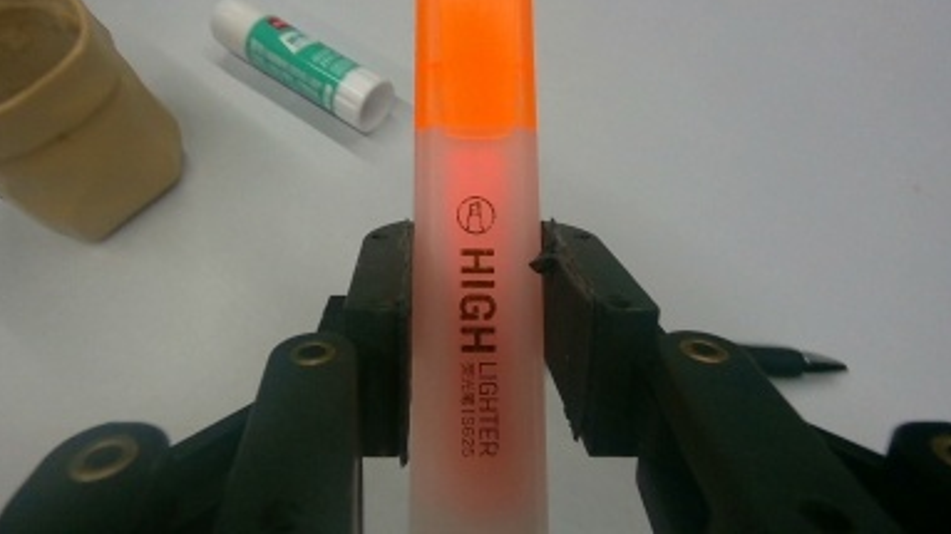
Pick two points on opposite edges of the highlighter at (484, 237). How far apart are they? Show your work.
True size ≈ 2.1 cm
Opposite edges: (415, 237), (540, 237)
Size in the image = 540 − 415 = 125 px
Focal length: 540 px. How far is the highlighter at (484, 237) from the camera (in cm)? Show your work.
Depth = focal length × true size ÷ size in the image = 540 × 2.1 ÷ 125 = 9.1 cm
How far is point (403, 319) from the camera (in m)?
0.075
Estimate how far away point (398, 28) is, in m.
0.280
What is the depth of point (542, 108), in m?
0.251
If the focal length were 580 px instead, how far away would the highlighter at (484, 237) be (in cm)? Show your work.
Depth = focal length × true size ÷ size in the image = 580 × 2.1 ÷ 125 = 9.7 cm
